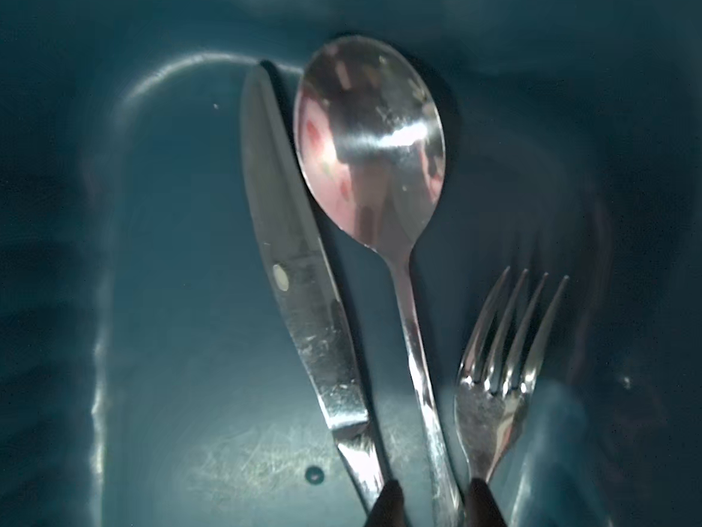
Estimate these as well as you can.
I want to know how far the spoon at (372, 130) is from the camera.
9.7 cm
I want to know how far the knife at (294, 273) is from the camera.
11.6 cm
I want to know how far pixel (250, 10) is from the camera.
9.6 cm
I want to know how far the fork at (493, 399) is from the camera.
11.1 cm
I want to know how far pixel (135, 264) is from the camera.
12.6 cm
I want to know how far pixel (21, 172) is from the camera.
10.5 cm
